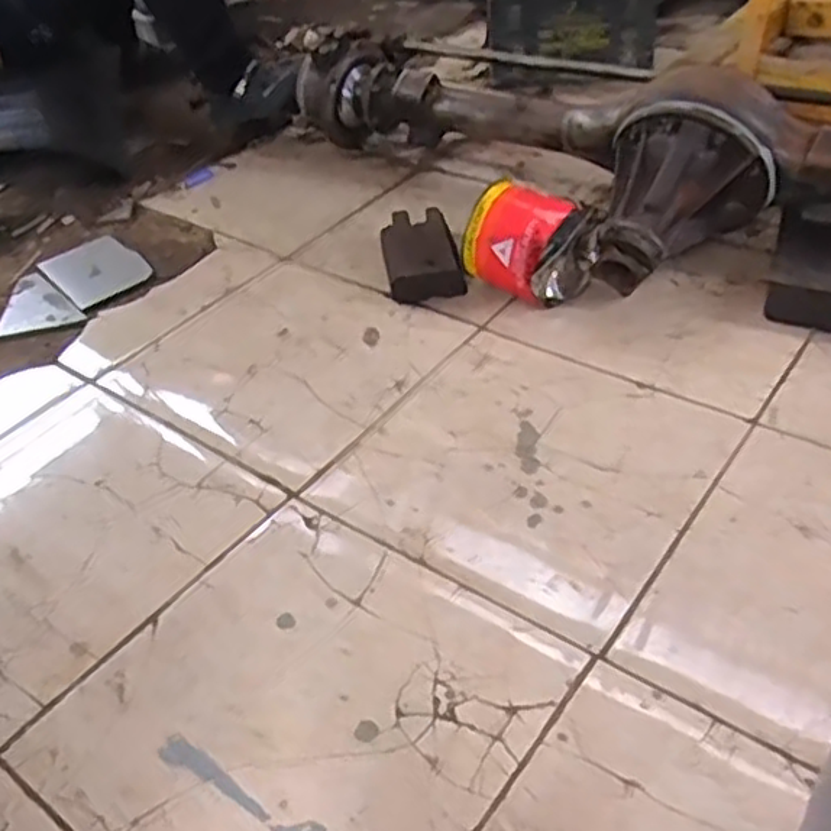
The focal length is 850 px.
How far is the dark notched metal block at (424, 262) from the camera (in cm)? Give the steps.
Edges: (399, 210), (419, 304)
Physical size ~ 15.6 cm
Size in the image = sqrt((419 - 399)**2 + (304 - 210)**2) = 96 px
Distance = focal length * physical size / size in the image = 850 * 15.6 / 96 = 138.1 cm
